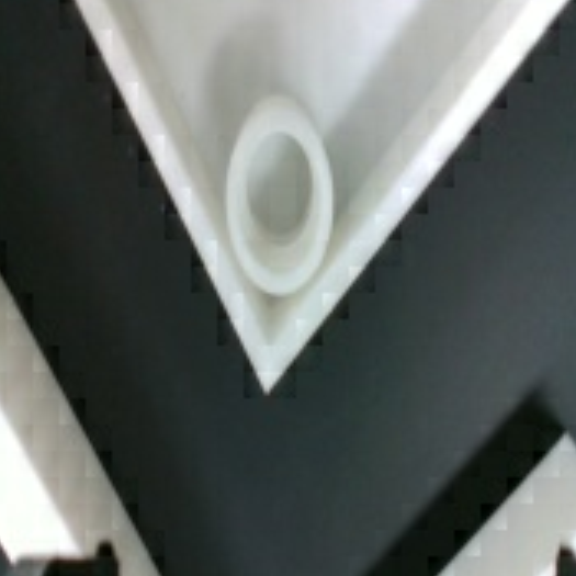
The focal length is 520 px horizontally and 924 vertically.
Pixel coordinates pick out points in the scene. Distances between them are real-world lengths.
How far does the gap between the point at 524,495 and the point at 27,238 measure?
0.193 metres

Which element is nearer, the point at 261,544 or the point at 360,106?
the point at 360,106

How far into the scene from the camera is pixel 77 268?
18.9 centimetres

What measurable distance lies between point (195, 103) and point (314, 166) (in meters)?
0.047

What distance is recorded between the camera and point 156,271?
0.190 m

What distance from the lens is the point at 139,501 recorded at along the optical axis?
8.02 inches

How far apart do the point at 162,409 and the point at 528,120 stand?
0.479ft

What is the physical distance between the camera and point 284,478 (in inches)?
8.01

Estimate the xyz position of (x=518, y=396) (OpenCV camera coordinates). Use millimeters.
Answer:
(90, 24, 200)

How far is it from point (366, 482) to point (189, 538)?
0.235ft

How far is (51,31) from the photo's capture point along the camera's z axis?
17.7 centimetres

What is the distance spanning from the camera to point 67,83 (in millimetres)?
180

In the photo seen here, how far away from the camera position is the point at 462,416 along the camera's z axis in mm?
201

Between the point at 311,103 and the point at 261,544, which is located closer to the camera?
the point at 311,103

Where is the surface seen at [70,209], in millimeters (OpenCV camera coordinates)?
(-76, -16, 186)

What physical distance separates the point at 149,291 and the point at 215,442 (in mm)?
41

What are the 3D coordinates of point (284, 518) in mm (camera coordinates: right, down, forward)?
(-1, 52, 206)

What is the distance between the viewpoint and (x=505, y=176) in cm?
18.7

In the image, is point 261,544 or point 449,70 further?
point 261,544

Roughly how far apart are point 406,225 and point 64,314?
0.413 feet

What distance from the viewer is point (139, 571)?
0.194 metres
